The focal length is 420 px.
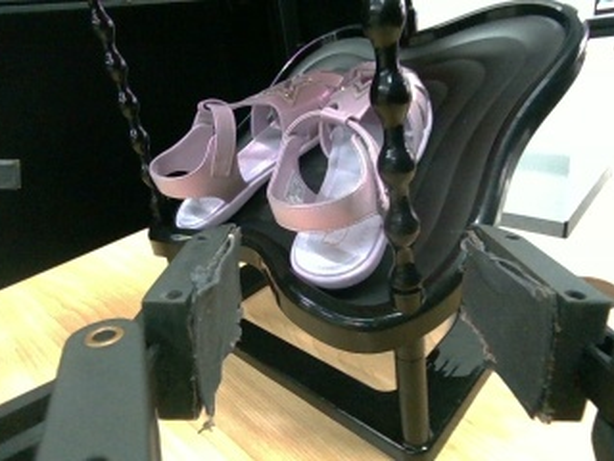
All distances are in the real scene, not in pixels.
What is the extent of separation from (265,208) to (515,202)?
1.594 meters

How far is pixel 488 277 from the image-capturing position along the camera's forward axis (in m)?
0.088

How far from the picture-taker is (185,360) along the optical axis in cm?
7.1

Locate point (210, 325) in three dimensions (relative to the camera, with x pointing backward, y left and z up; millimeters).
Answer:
(-77, 18, -17)

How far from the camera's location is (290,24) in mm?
1468

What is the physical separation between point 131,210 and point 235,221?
3.506 feet

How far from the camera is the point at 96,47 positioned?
1.099 m

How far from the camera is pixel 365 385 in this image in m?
0.282

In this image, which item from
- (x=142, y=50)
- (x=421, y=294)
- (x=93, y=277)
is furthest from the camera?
(x=142, y=50)

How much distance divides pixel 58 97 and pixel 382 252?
1.134 metres

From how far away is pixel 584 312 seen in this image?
66 millimetres

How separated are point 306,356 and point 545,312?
10.45 inches

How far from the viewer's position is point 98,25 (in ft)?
0.996

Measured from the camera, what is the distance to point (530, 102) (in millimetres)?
254

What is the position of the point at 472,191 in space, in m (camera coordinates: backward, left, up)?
(-0.233, -0.094, 0.022)

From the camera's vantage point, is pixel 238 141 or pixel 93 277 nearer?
pixel 238 141

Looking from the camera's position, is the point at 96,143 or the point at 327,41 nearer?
the point at 327,41

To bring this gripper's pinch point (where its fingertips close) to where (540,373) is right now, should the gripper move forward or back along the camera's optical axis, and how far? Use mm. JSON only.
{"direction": "back", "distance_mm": 40}

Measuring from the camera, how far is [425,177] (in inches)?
10.25

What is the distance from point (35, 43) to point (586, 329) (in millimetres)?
1259

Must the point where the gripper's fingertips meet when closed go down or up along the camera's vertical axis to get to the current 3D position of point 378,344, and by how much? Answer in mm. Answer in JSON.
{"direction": "down", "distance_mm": 49}

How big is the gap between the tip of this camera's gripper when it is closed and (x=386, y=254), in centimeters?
12.5

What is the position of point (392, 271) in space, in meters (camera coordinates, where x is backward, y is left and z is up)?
(-0.194, -0.040, -0.019)

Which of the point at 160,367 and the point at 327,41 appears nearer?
the point at 160,367

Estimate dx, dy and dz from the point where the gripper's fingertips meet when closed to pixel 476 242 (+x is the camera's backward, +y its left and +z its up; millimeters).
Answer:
(18, -28, 4)

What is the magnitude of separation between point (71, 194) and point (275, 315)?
0.982 meters

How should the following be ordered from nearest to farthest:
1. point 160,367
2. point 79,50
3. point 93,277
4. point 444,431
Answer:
point 160,367, point 444,431, point 93,277, point 79,50
